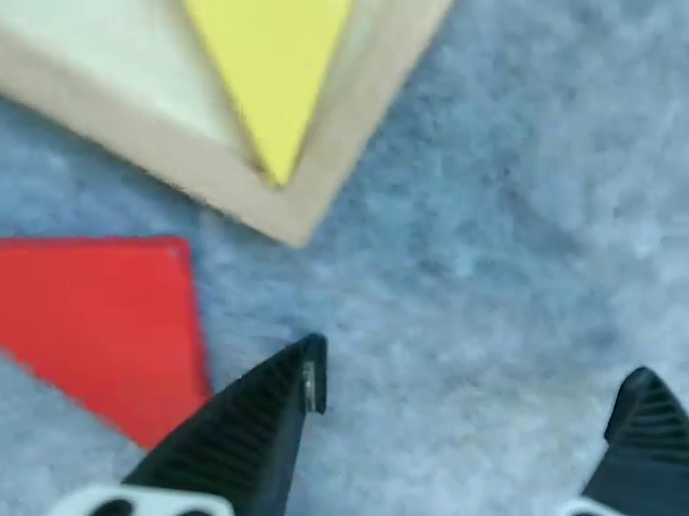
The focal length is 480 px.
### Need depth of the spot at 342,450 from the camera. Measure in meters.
0.127 m

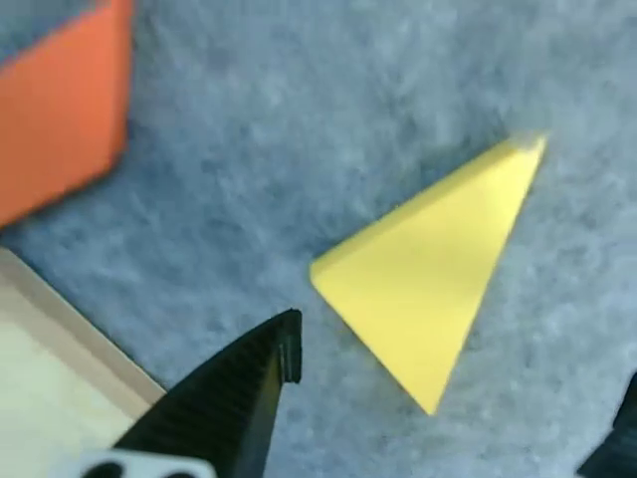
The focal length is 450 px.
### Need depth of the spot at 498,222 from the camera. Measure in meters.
0.117 m

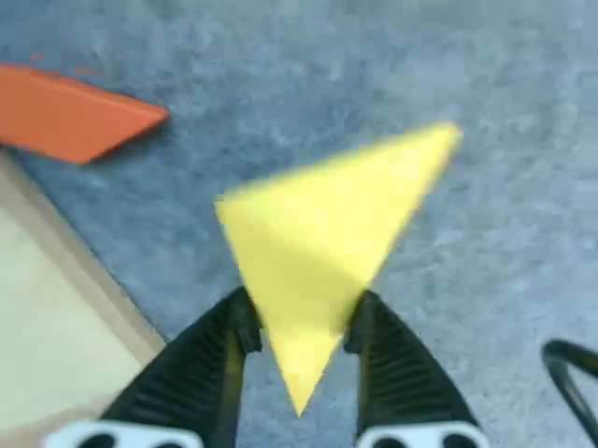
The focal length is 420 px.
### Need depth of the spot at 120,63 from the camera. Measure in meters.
0.132 m

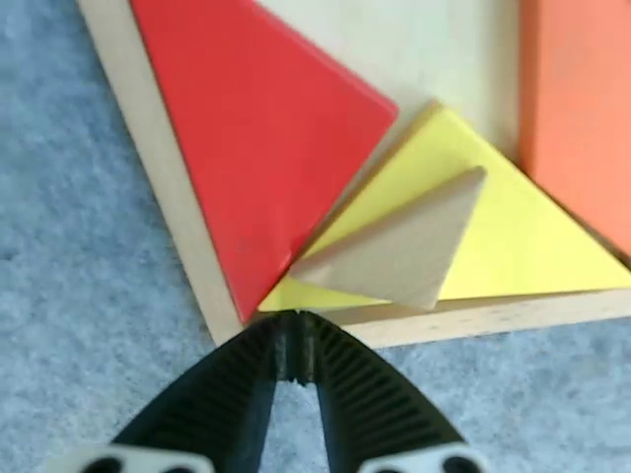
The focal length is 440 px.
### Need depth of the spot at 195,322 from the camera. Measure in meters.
0.131 m

